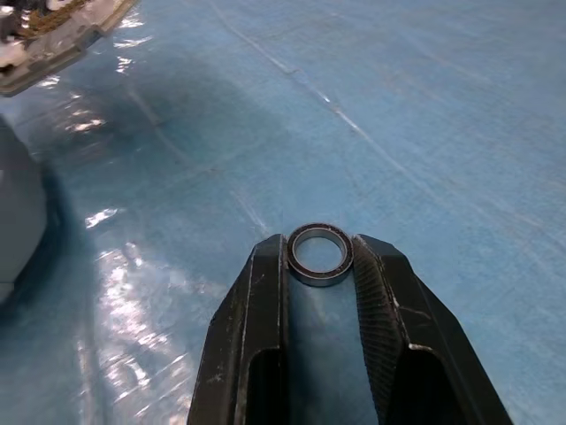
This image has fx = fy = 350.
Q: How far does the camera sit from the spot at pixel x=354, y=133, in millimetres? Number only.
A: 145
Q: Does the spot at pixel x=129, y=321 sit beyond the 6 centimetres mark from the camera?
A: yep
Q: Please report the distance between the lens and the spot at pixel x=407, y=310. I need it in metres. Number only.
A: 0.066
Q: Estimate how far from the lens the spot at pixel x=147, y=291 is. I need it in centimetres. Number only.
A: 10.2
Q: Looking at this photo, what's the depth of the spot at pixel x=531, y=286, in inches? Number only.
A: 3.9
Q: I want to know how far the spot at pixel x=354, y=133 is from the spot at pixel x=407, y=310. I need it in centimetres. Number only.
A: 9.4
